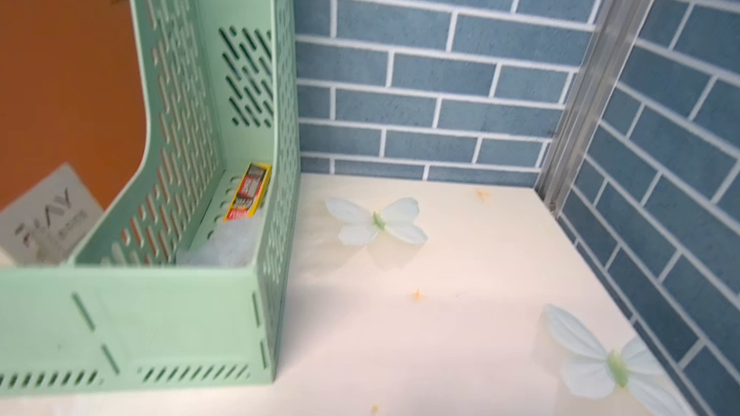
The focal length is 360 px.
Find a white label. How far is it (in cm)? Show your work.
Position in the image: (43, 223)
Opposite edges: (9, 253), (89, 192)
Span in the image = sqrt((89 - 9)^2 + (253 - 192)^2) = 101 px
Physical span ≈ 5.4 cm
Distance = focal length * physical span / span in the image = 360 * 5.4 / 101 = 19.2 cm
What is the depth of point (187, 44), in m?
0.302
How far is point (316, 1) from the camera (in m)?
0.354
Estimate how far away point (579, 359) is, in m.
0.281
